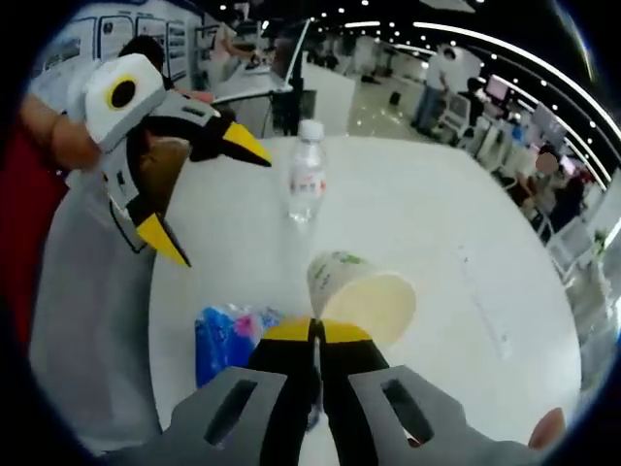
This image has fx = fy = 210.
In a camera coordinate system whose z axis points into the scene, would the bottle at <307, 162> sit at a higher z than the paper cup?
yes

Of the statements the bottle at <307, 162> is nearer or the paper cup is nearer, regarding closeness to the lens, which one is an error?
the bottle is nearer

